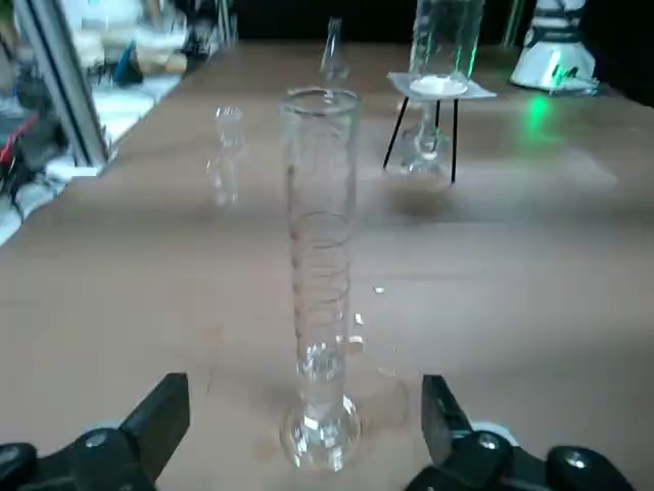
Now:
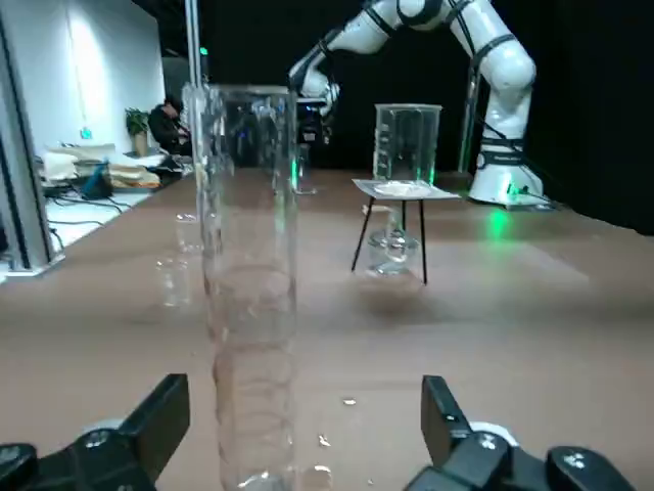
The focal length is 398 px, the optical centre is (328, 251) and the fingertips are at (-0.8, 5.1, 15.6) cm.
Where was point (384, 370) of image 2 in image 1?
[409, 264]
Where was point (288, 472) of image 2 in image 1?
[341, 346]
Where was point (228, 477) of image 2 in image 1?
[301, 348]
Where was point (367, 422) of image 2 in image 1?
[393, 307]
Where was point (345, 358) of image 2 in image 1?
[376, 252]
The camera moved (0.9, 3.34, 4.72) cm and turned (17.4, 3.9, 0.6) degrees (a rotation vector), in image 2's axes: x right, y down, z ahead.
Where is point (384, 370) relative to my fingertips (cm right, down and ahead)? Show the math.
Same point in image 1: (409, 264)
Lens distortion: small
With the camera's turn undone = (409, 264) rotated by (-17.4, -3.9, -0.6) degrees = (386, 388)
Disparity in y = 388 - 370 = 18 px
Pixels from centre = 388 - 251 = 137 px
Depth = (focal length × move down - pixels from centre × move ahead) / disparity = (398 × 3.34 - 137 × 4.72) / 18 = (1329.32 - 646.64) / 18 = 682.68 / 18 = 37.9 cm
Right of the camera = (x - centre x) × depth / focal length = (384 - 328) × 37.9 / 398 = 5.3 cm
Down from the camera = (y - centre y) × depth / focal length = (370 - 251) × 37.9 / 398 = 11.3 cm
From the fingertips = (right, down, depth) - fingertips = (5.3, 11.3, 37.9) - (-0.8, 5.1, 15.6) = (6.1, 6.2, 22.3) cm
Would the fingertips close on that exact spot? no
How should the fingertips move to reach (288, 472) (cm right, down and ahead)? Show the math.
Same point in image 1: (341, 346)
Lens distortion: small
With the camera's turn undone = (341, 346) rotated by (-17.4, -3.9, -0.6) degrees = (315, 489)
Disparity in x = 315 - 288 = 27 px
Pixels from centre = 315 - 328 = -13 px
Depth = (focal length × move right - pixels from centre × move ahead) / disparity = (398 × 0.9 - (-13) × 4.72) / 27 = (358.2 - (-61.36)) / 27 = 419.56 / 27 = 15.5 cm
Right of the camera = (x - centre x) × depth / focal length = (288 - 328) × 15.5 / 398 = -1.6 cm
Down from the camera = (y - centre y) × depth / focal length = (472 - 251) × 15.5 / 398 = 8.6 cm
From the fingertips = (right, down, depth) - fingertips = (-1.6, 8.6, 15.5) - (-0.8, 5.1, 15.6) = (-0.8, 3.5, -0.1) cm
Would the fingertips close on that exact spot? no
